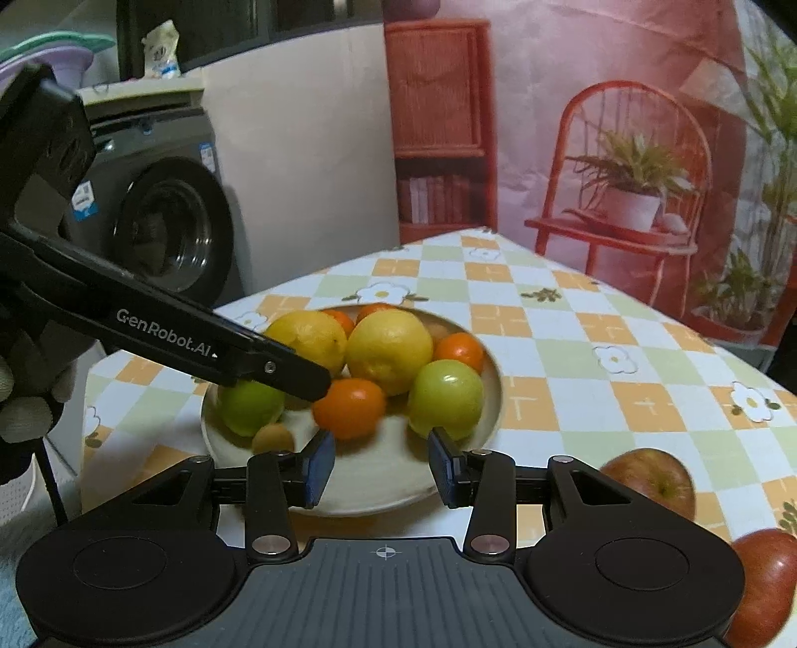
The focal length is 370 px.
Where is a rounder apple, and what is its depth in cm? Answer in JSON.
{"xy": [447, 395], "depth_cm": 19.5}
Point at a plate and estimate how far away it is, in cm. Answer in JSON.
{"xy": [380, 473], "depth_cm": 20.2}
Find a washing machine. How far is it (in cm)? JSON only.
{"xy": [150, 208], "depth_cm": 89.3}
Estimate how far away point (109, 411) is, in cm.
26.0
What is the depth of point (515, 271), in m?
0.424
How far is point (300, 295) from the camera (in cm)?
40.0
